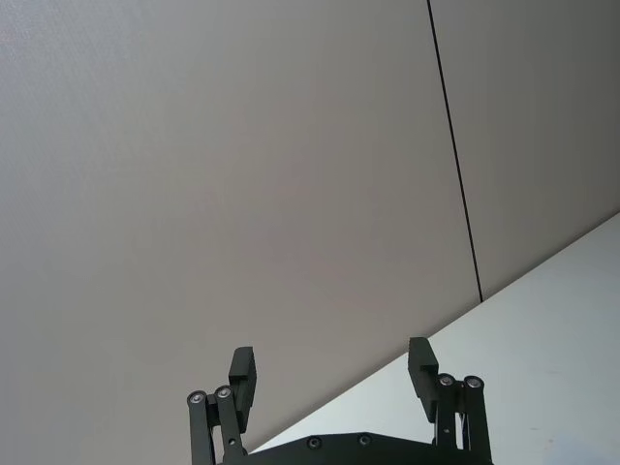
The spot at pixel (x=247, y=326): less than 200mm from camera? no
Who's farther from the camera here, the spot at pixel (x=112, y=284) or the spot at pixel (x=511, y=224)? Comparing the spot at pixel (x=112, y=284) with the spot at pixel (x=511, y=224), the object at greater depth is the spot at pixel (x=511, y=224).
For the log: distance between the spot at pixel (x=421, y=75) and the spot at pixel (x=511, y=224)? The estimated distance from the spot at pixel (x=511, y=224) to the spot at pixel (x=421, y=75) is 250mm.
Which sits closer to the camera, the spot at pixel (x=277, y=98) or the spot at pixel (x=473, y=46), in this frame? From the camera's viewpoint, the closer of the spot at pixel (x=277, y=98) and the spot at pixel (x=473, y=46) is the spot at pixel (x=277, y=98).
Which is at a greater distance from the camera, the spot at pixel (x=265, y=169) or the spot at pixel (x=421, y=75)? Of the spot at pixel (x=265, y=169) and the spot at pixel (x=421, y=75), the one with the larger depth is the spot at pixel (x=421, y=75).
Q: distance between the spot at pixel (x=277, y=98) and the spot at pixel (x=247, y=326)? The distance separating the spot at pixel (x=277, y=98) and the spot at pixel (x=247, y=326) is roughly 220mm.
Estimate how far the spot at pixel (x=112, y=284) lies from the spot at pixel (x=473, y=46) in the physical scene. The 3D distance between the spot at pixel (x=473, y=46) and the spot at pixel (x=112, y=284) comes to 470mm.
